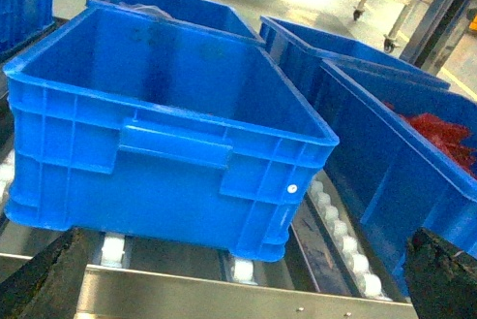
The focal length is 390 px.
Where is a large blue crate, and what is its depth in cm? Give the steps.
Position in the image: (165, 123)
Opposite edges: (11, 107), (328, 154)
Span in the image = √((328 − 11)² + (154 − 107)²) = 320 px
True span ≈ 29.7 cm
Distance = focal length × true span / span in the image = 390 × 29.7 / 320 = 36.2 cm
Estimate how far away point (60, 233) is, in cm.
40.9
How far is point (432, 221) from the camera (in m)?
0.44
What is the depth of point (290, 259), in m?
0.46
